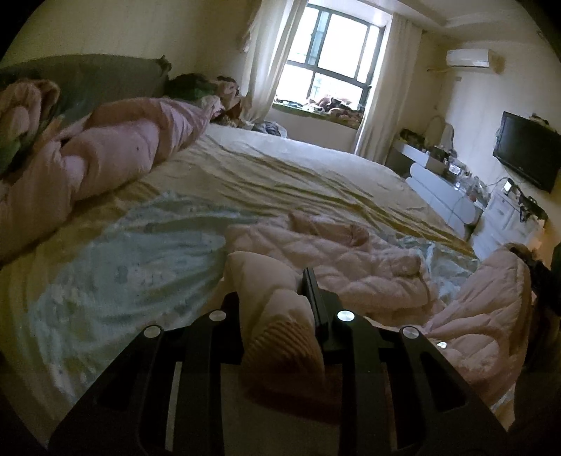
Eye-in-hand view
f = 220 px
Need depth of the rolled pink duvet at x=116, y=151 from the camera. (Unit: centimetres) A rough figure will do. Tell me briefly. 50 cm, roughly.
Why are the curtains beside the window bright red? The curtains are not red; they are a pale cream or white colour.
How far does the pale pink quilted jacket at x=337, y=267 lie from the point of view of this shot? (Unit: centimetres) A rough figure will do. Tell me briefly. Looks like 42 cm.
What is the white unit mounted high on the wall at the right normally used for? It is an air conditioner, used to cool a room.
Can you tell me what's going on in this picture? A black gripper is holding part of a pale pink quilted garment spread out on a bed in a bedroom with a tall window.
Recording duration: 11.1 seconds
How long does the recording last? The recording lasts 11.1 seconds.
